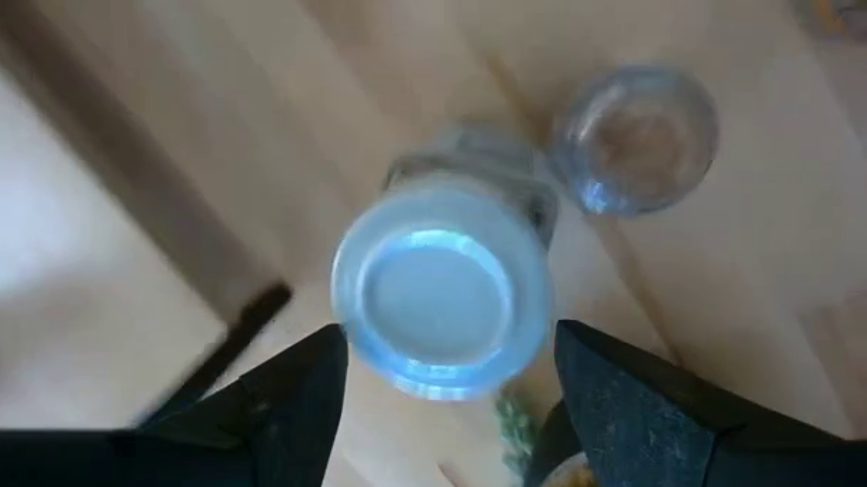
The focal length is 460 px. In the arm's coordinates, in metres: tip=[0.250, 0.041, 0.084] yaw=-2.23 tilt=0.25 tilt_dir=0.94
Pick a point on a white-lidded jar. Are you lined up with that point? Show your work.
White-lidded jar: pixel (443, 303)
Spot straight below the gripper: (455, 341)
Error right in the image ~ -0.001 m
Error up in the image ~ 0.014 m
Image right, in the arm's axes = (cos(yaw), sin(yaw)) = (cos(-2.23), sin(-2.23)) = (-0.612, -0.790)
Image up, in the arm's axes = (-sin(yaw), cos(yaw)) = (0.790, -0.612)
Move = error right * image right + error up * image up = -0.001 * (-0.612, -0.790) + 0.014 * (0.790, -0.612) = (0.012, -0.008) m
Target = tip + move = (0.250, 0.041) + (0.012, -0.008) = (0.262, 0.033) m
Length of the move = sqrt(0.012**2 + (-0.008)**2) = 0.014 m
Lined up (within 0.02 m)? 0.014 < 0.02, so yes
